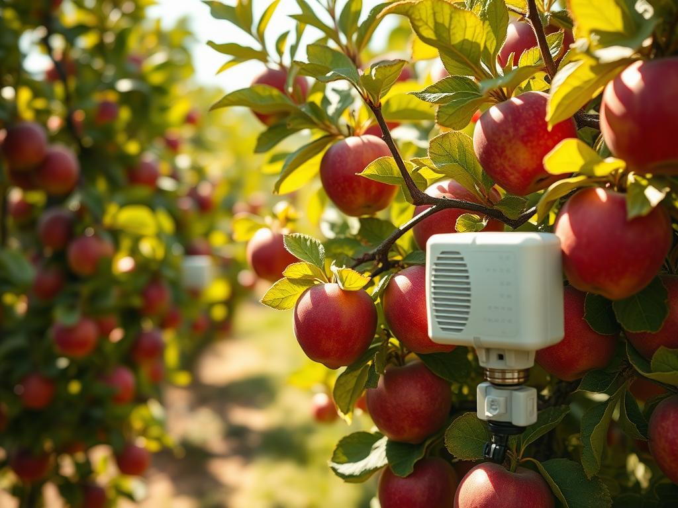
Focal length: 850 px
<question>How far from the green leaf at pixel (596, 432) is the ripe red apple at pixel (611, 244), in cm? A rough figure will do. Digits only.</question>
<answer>17</answer>
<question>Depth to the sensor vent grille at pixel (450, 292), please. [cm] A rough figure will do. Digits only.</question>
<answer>62</answer>
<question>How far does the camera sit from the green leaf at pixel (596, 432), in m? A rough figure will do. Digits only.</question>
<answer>0.65</answer>
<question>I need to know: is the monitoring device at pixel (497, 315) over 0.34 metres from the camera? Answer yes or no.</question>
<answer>Yes</answer>
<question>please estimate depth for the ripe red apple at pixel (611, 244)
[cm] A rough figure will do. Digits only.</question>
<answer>57</answer>
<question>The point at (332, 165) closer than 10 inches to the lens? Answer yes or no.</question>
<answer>No</answer>
